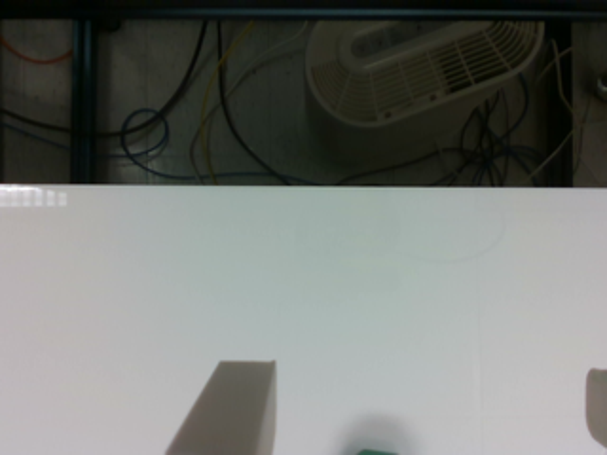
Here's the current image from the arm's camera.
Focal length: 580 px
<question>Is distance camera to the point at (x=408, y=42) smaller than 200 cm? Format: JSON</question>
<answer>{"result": true}</answer>
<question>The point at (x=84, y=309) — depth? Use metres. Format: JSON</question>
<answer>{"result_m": 0.444}</answer>
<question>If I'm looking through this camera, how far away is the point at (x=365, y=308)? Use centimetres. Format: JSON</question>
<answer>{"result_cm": 44.4}</answer>
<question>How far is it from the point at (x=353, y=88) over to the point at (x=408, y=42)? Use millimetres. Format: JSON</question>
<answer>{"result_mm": 118}</answer>
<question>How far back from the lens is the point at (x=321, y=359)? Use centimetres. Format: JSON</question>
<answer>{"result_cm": 44.3}</answer>
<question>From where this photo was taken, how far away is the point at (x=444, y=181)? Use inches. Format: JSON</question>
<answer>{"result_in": 54.9}</answer>
